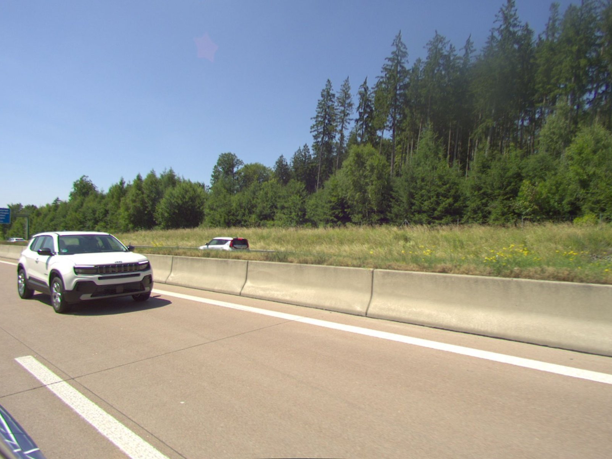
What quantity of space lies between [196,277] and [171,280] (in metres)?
1.15

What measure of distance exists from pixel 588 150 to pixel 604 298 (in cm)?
3815

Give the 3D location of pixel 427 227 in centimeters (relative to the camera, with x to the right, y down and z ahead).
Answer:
(1206, -19, 3803)

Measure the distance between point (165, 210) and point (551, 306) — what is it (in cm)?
6842

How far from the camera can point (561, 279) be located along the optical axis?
17.2 feet

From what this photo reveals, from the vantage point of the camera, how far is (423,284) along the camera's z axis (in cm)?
624

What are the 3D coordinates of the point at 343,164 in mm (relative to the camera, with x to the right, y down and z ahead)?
(4563, -7767, 46957)

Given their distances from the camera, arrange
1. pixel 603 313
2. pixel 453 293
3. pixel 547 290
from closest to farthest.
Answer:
pixel 603 313 < pixel 547 290 < pixel 453 293

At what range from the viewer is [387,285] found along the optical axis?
6656 millimetres

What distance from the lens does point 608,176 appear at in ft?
112

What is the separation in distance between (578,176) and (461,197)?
9.91 m

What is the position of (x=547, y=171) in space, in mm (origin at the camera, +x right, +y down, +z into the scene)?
(22164, -5133, 35173)

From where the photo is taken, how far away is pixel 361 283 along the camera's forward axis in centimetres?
701

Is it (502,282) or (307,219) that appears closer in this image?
(502,282)

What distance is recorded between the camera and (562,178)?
3293 cm

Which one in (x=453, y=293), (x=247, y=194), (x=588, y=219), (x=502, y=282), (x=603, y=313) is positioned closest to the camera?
(x=603, y=313)

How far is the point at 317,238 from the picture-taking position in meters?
39.0

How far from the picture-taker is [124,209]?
75.4m

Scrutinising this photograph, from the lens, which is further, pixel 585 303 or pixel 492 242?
pixel 492 242

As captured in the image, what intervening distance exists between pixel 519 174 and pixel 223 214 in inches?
1670

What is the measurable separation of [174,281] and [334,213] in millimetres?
37415

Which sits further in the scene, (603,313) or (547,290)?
(547,290)

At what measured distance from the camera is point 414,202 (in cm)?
4047
